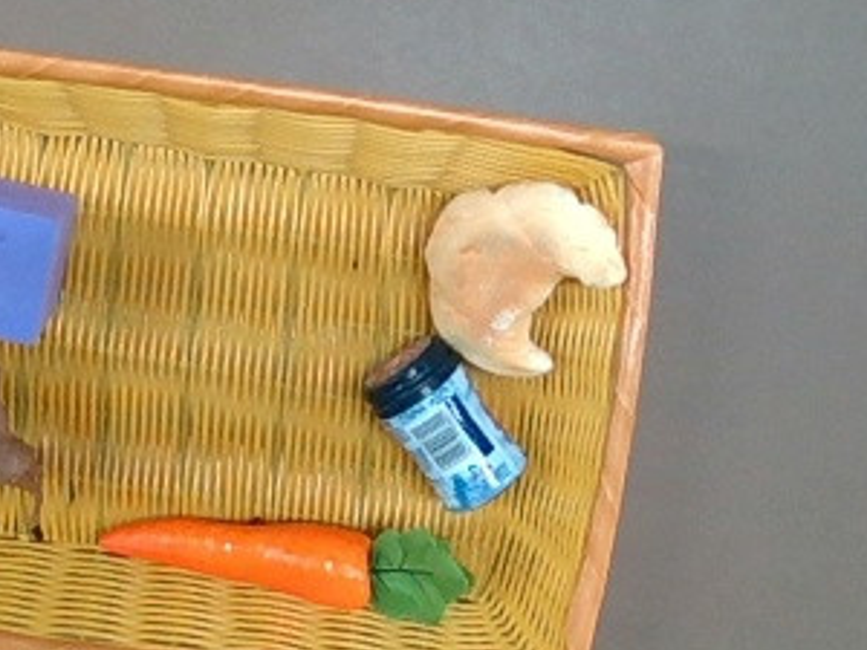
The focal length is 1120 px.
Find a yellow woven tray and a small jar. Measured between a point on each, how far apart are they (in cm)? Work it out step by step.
Yellow woven tray: pixel (255, 218), depth ≈ 56.1 cm
Small jar: pixel (423, 394), depth ≈ 53.8 cm
Gap across the image ≈ 11.9 cm
Depth gap = 56.1 − 53.8 = 2.3 cm
Total distance = √(gap across the image² + depth gap²) = √(11.9² + 2.3²) = 12.1 cm
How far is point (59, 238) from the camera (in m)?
0.511
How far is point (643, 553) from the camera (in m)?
0.597
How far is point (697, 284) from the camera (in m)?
0.570
